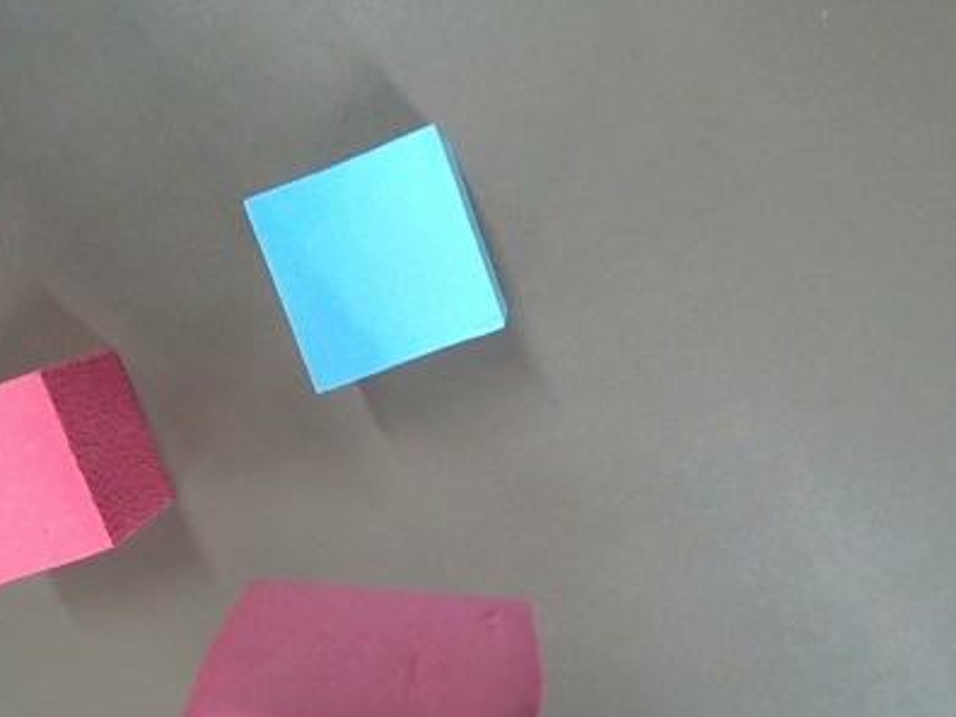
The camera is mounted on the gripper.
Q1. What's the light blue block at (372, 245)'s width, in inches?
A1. Best guess: 2.3 in.

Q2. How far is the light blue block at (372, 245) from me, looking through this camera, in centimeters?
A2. Depth: 26.5 cm.

